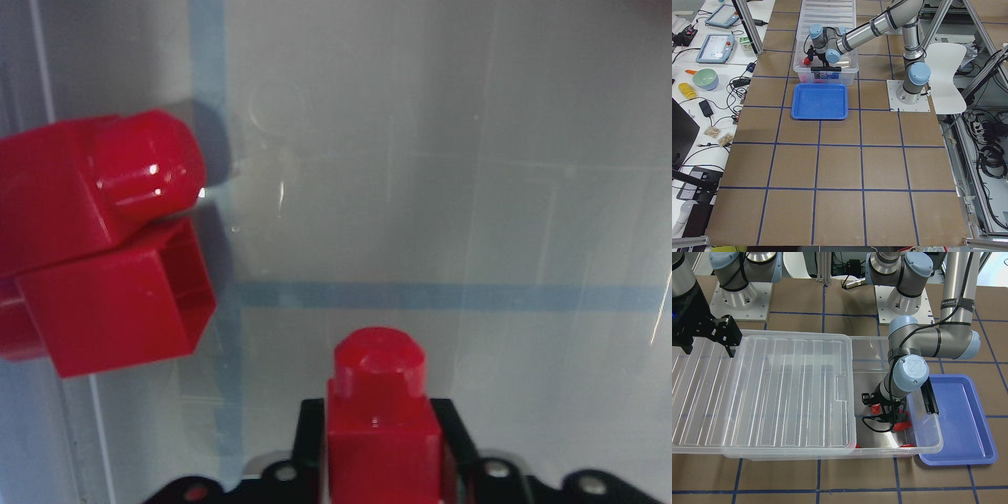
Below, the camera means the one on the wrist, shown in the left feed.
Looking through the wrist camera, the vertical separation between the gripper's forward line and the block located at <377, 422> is 13 millimeters up.
